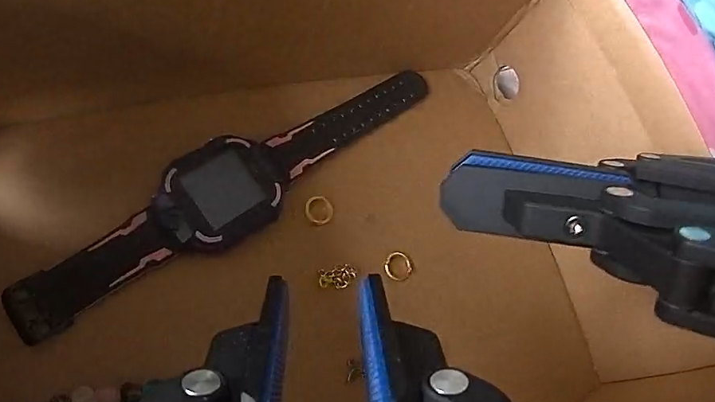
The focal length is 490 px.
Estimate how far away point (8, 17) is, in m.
0.131
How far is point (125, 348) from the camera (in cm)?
16.8
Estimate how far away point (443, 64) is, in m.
0.283
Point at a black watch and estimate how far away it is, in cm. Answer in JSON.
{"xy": [218, 194], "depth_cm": 19.3}
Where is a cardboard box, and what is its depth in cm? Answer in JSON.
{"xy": [63, 58], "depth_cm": 16.2}
